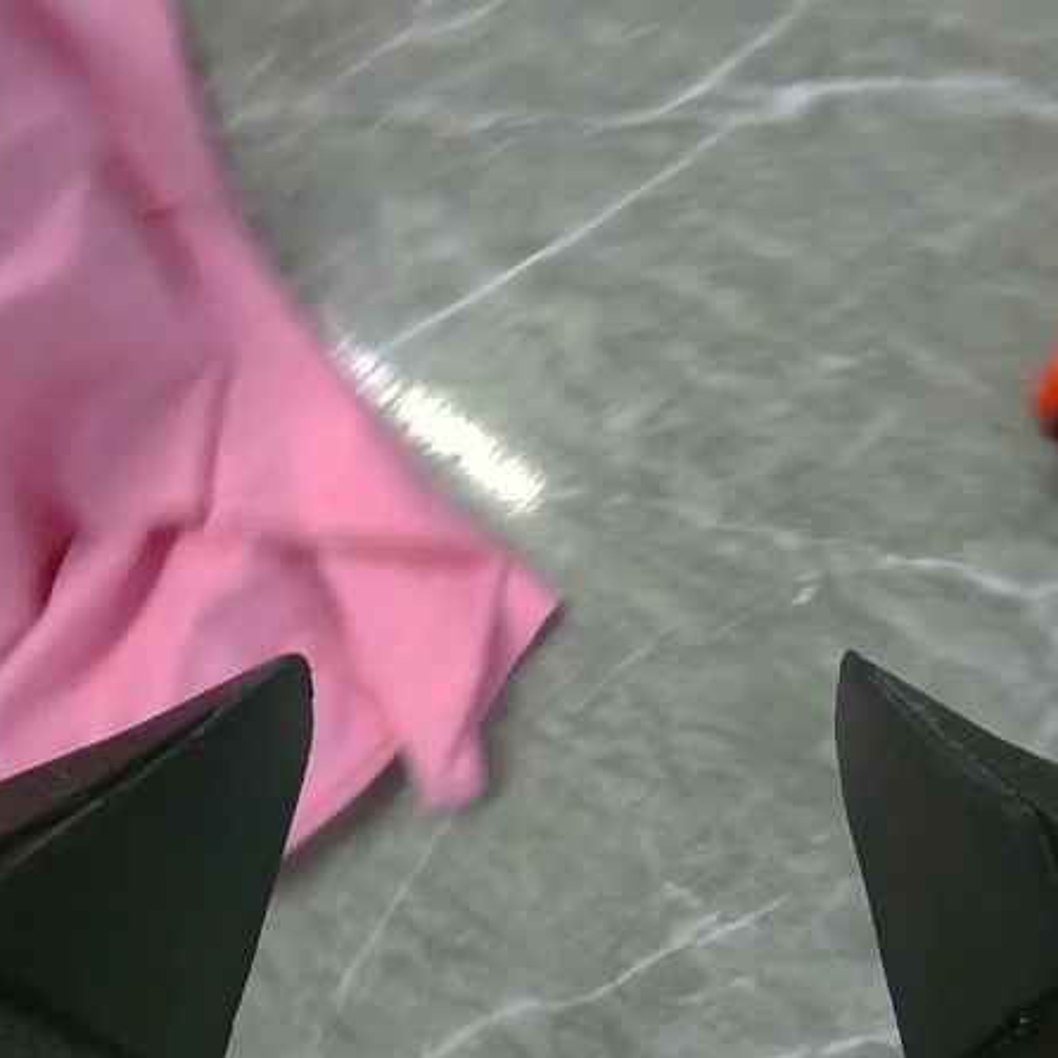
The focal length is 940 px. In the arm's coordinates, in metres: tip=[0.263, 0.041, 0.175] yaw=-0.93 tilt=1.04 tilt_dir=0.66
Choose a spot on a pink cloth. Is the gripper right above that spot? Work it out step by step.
Pink cloth: at (112, 487)
Where the gripper would land: (612, 702)
Gap right in the picture ≈ -0.178 m
Gap up in the picture ≈ 0.076 m
Picture right, in the arm's axes = (cos(yaw), sin(yaw)) = (cos(-0.93), sin(-0.93)) = (0.598, -0.802)
Picture up, in the arm's axes = (-sin(yaw), cos(yaw)) = (0.802, 0.598)
Move = gap right * picture right + gap up * picture up = -0.178 * (0.598, -0.802) + 0.076 * (0.802, 0.598) = (-0.045, 0.188) m
New position = tip + move = (0.263, 0.041) + (-0.045, 0.188) = (0.218, 0.229) m
Distance to move = sqrt((-0.045)^2 + 0.188^2) = 0.193 m
Lined up (within 0.02 m)? 0.193 >= 0.02, so no
